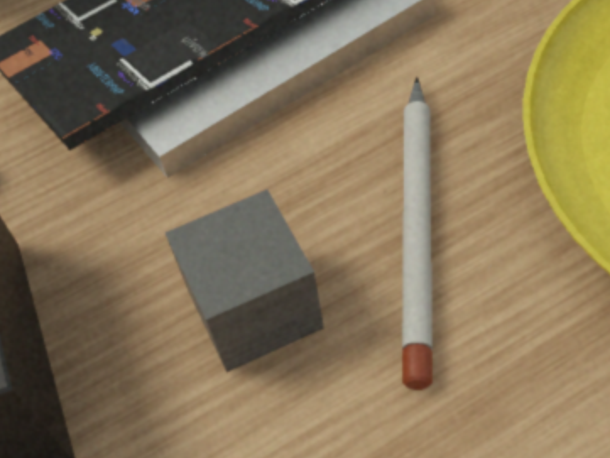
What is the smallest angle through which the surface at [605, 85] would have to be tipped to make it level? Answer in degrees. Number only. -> 0
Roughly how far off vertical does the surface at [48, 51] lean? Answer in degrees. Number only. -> 78
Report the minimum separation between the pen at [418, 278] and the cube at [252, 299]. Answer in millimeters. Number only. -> 24
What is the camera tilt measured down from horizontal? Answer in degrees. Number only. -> 55
